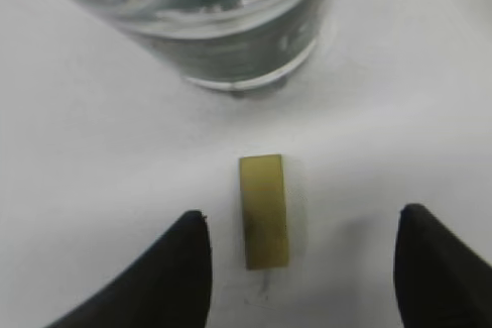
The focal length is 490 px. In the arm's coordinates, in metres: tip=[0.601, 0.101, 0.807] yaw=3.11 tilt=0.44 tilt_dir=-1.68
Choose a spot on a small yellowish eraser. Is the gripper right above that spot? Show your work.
Small yellowish eraser: pixel (260, 173)
Going straight down, the gripper lands at: (300, 225)
Offset right in the picture ≈ -0.011 m
Offset up in the picture ≈ 0.017 m
Picture right, in the arm's axes = (cos(yaw), sin(yaw)) = (cos(3.11), sin(3.11)) = (-1.000, 0.032)
Picture up, in the arm's axes = (-sin(yaw), cos(yaw)) = (-0.032, -1.000)
Move = offset right * picture right + offset up * picture up = -0.011 * (-1.000, 0.032) + 0.017 * (-0.032, -1.000) = (0.010, -0.017) m
Goal = tip + move = (0.601, 0.101) + (0.010, -0.017) = (0.611, 0.084) m
Distance to move = sqrt(0.010^2 + (-0.017)^2) = 0.01972 m
Lined up (within 0.02 m)? 0.01972 < 0.02, so yes
